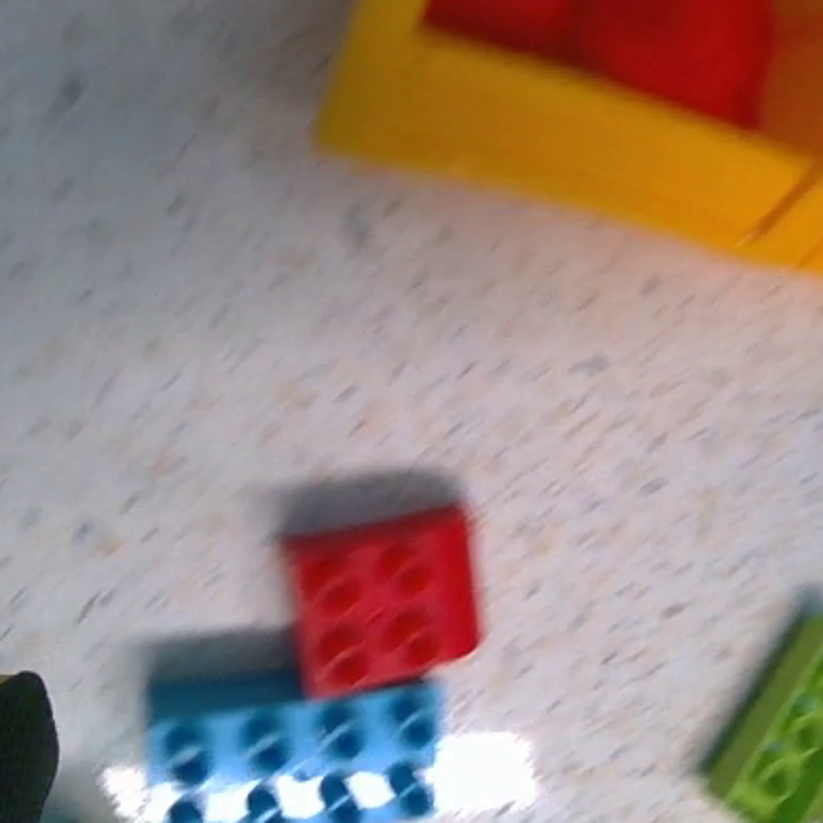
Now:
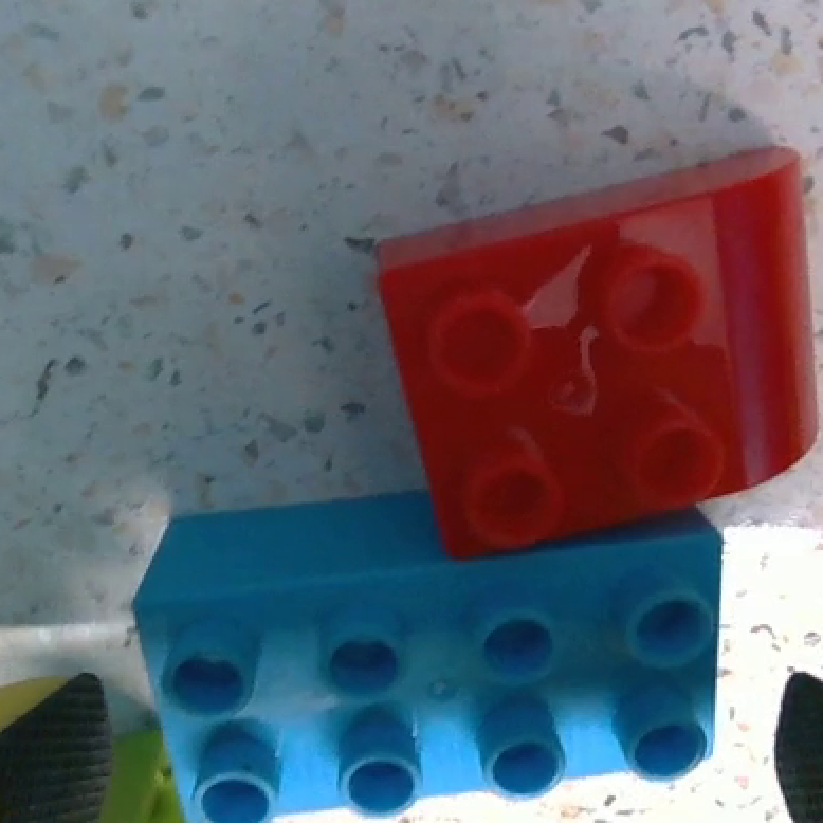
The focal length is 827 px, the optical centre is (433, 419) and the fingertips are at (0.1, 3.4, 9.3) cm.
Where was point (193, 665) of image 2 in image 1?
[175, 761]
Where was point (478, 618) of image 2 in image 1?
[326, 729]
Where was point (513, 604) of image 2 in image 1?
[344, 721]
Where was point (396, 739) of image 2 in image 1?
[275, 806]
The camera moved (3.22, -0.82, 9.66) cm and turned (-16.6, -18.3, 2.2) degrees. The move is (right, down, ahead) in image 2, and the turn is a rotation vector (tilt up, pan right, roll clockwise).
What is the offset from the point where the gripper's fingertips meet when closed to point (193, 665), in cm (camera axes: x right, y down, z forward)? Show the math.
Match in image 1: (175, 761)
Lens distortion: small
Without the rotation = (175, 761) rotated by (16.6, 18.3, -2.2) degrees = (464, 498)
Disparity in x = 464 - 193 = 271 px
Pixels from centre = 464 - 433 = 31 px
Depth = (focal length · move right - pixels from centre · move ahead) / disparity = (827 · 3.22 - 31 · 9.66) / 271 = (2662.94 - 299.46) / 271 = 2363.48 / 271 = 8.7 cm
Right of the camera = (x - centre x) · depth / focal length = (193 - 433) · 8.7 / 827 = -2.5 cm
Down from the camera = (y - centre y) · depth / focal length = (665 - 419) · 8.7 / 827 = 2.6 cm
From the fingertips = (right, down, depth) - fingertips = (-2.5, 2.6, 8.7) - (0.1, 3.4, 9.3) = (-2.6, -0.8, -0.6) cm
Between the fingers? maybe
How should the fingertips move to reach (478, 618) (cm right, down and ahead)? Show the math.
Match in image 1: (326, 729)
Lens distortion: small
Without the rotation = (326, 729) rotated by (16.6, 18.3, -2.2) degrees = (600, 475)
Disparity in y = 475 - 618 = -143 px
Pixels from centre = 475 - 419 = 56 px
Depth = (focal length · move down - pixels from centre · move ahead) / disparity = (827 · (-0.82) - 56 · 9.66) / (-143) = (-678.14 - 540.96) / (-143) = -1219.1 / (-143) = 8.5 cm
Right of the camera = (x - centre x) · depth / focal length = (478 - 433) · 8.5 / 827 = 0.5 cm
Down from the camera = (y - centre y) · depth / focal length = (618 - 419) · 8.5 / 827 = 2.0 cm
From the fingertips = (right, down, depth) - fingertips = (0.5, 2.0, 8.5) - (0.1, 3.4, 9.3) = (0.4, -1.4, -0.8) cm
Between the fingers? maybe
